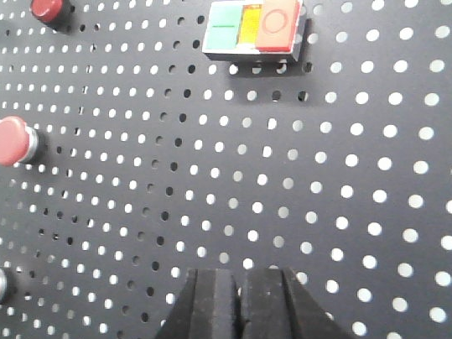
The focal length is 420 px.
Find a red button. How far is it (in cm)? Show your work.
Position in the image: (10, 138)
Edges: (10, 117), (10, 165)
Size in pixels = 165 - 117 = 48 px
Real size: about 3.7 cm
Distance from the camera = focal length * real size / size in pixels = 420 * 3.7 / 48 = 32.4 cm
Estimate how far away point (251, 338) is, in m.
0.084
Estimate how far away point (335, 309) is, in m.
0.209
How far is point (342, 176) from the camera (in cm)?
21.2
